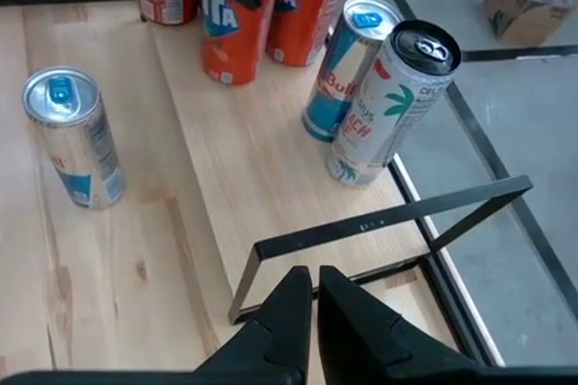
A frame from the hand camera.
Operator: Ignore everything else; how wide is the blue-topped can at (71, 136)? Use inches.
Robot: approx. 2.1 in
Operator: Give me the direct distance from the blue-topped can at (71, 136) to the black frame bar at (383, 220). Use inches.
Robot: approx. 9.0 in
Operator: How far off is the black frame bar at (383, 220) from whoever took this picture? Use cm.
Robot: approx. 24.1 cm
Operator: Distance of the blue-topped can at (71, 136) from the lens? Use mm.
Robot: approx. 297 mm
